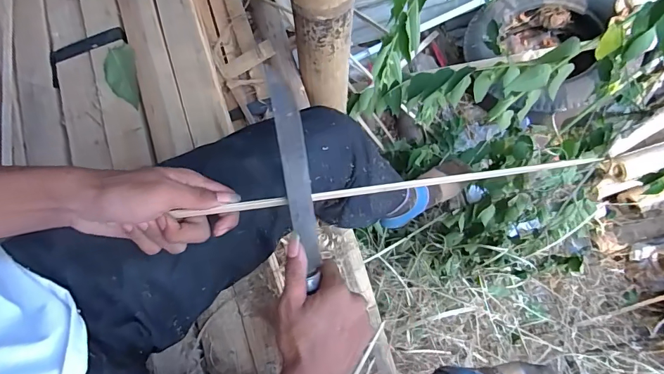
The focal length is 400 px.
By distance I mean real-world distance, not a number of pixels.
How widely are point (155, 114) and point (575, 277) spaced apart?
1214mm

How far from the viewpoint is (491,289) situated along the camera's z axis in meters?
1.090

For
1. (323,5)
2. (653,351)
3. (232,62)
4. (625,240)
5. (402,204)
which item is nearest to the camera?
(323,5)

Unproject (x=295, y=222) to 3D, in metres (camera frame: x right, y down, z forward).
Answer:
(-0.032, 0.031, 0.352)

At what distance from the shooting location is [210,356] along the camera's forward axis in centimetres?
43.6

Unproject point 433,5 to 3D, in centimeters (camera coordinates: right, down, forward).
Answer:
(35.9, -64.2, 140.4)

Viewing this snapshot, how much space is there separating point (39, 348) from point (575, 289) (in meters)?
1.286

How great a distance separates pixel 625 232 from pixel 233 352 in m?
1.298

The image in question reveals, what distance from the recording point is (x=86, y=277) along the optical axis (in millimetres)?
362

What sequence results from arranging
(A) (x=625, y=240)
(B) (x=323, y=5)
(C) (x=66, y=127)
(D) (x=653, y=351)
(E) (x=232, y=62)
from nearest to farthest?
(B) (x=323, y=5)
(C) (x=66, y=127)
(E) (x=232, y=62)
(D) (x=653, y=351)
(A) (x=625, y=240)

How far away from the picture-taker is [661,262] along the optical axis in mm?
1028

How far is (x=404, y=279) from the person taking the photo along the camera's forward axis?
106.8 cm

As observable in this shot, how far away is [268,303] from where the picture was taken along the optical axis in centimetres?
44.6

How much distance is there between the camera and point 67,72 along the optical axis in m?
0.580

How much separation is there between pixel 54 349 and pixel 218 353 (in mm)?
163

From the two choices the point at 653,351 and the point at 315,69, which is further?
the point at 653,351

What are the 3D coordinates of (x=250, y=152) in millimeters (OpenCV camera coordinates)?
(-84, -36, 409)

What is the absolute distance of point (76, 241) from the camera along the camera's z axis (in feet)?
1.217

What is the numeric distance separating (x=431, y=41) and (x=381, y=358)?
1.327 metres

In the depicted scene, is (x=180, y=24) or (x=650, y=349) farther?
(x=650, y=349)

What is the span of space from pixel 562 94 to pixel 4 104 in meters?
1.353

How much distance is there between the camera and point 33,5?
61.7 cm

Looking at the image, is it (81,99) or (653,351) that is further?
(653,351)
